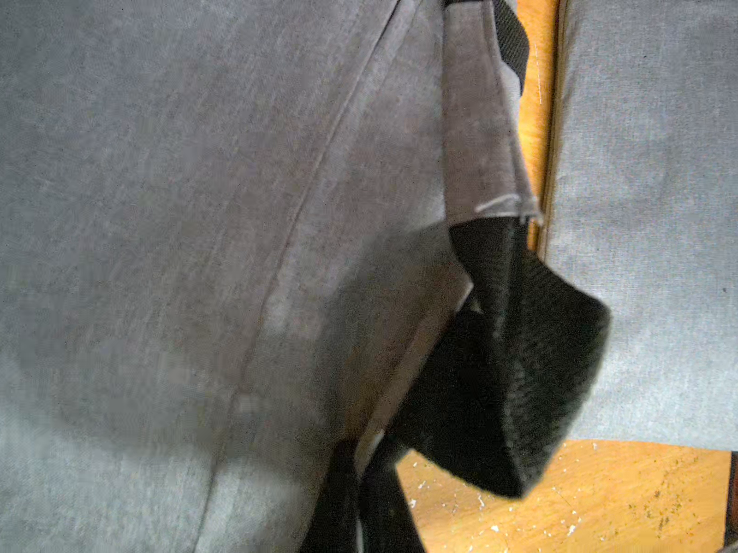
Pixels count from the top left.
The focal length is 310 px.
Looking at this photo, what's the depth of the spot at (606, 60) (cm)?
27.7 centimeters
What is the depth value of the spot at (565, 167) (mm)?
272 millimeters
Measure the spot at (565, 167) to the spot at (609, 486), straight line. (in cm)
36.5 centimeters
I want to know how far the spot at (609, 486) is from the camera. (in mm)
392 millimeters
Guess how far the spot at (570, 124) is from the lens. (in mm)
276 millimeters
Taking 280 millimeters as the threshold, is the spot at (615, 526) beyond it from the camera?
Yes
